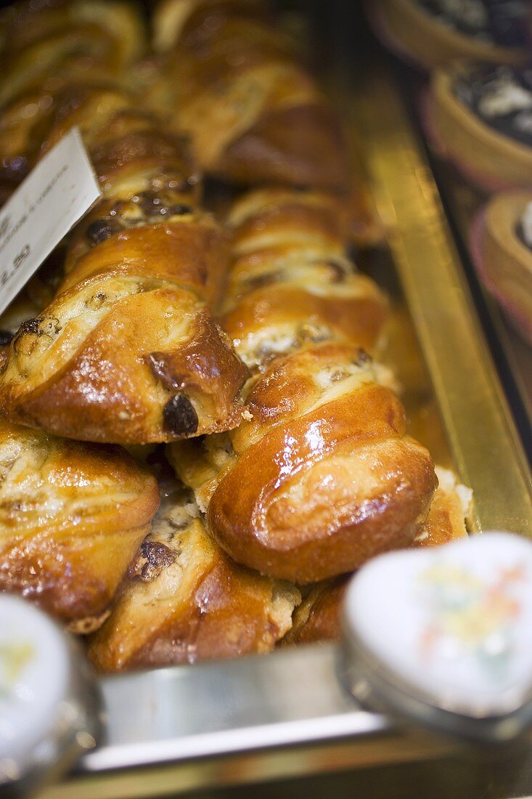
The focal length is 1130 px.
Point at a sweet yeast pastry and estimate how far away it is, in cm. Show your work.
Location: (307, 407)
Opposite edges: (287, 193), (319, 577)
Size in the image = sqrt((319 - 287)^2 + (577 - 193)^2) = 385 px
Real size: about 12.0 cm
Distance = focal length * real size / size in the image = 1130 * 12.0 / 385 = 35.2 cm
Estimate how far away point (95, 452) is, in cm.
34.6
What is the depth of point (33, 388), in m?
0.34
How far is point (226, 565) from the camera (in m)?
0.34
